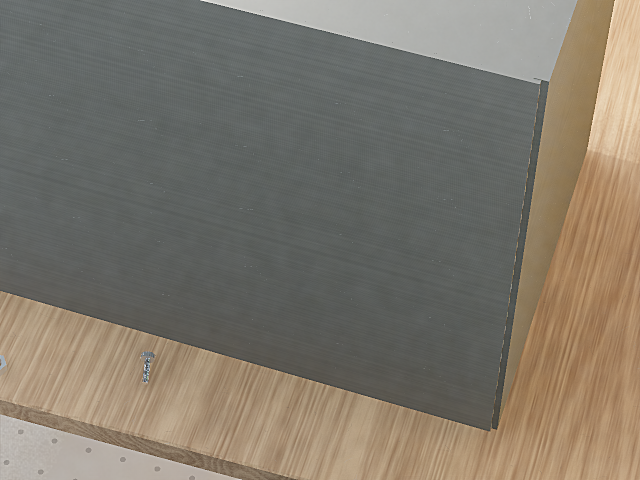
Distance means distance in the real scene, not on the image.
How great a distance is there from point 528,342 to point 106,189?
38.9cm

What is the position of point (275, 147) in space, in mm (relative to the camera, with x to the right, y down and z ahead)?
(-31, -65, 1251)

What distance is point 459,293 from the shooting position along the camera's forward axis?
4.324 ft

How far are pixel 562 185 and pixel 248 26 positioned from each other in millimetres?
391

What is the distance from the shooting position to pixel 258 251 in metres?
1.362

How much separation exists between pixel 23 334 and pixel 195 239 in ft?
0.735

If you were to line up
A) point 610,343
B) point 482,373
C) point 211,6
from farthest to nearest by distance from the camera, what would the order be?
point 610,343
point 482,373
point 211,6

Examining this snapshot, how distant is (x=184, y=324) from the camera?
4.874 feet

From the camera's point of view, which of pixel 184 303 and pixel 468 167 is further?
pixel 184 303

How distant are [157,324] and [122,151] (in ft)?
0.751

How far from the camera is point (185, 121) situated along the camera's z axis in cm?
126.2

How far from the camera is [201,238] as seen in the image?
137.4 cm

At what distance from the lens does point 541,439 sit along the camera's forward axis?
145.5cm

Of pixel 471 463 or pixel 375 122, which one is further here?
pixel 471 463

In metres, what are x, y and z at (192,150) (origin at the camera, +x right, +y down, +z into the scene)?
(-0.092, -0.064, 1.286)

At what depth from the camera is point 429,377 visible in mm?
1424

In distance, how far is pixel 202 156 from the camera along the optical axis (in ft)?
4.227
